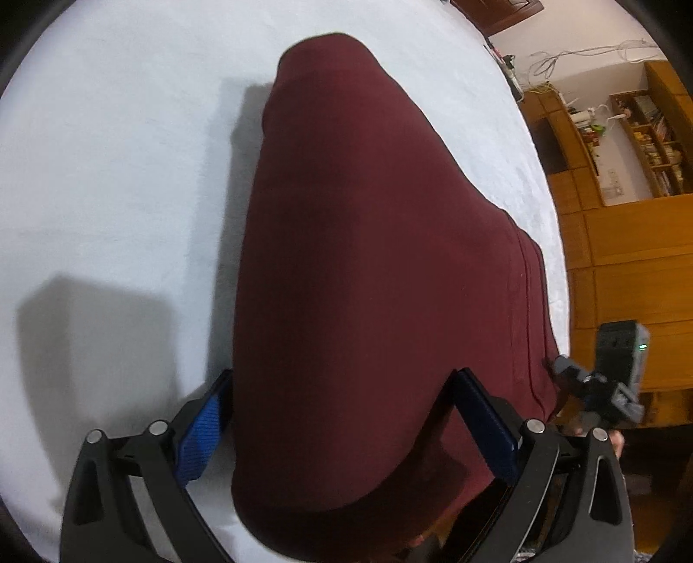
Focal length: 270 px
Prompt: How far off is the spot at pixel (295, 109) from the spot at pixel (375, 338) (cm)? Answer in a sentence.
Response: The real-world distance between the spot at pixel (375, 338) and the spot at pixel (295, 109) is approximately 9.0 cm.

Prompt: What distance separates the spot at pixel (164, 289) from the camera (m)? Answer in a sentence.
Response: Along the camera's viewing axis, the spot at pixel (164, 289) is 0.091 m out.

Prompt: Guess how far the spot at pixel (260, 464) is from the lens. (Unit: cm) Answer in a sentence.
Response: From where the picture was taken, the spot at pixel (260, 464) is about 7.0 cm away.

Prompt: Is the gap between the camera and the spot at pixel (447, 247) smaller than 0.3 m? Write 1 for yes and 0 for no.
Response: 1

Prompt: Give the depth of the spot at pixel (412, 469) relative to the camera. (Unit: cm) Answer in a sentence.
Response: The spot at pixel (412, 469) lies at roughly 8.7 cm from the camera.

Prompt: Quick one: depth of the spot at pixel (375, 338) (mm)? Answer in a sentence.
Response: The spot at pixel (375, 338) lies at roughly 83 mm from the camera.

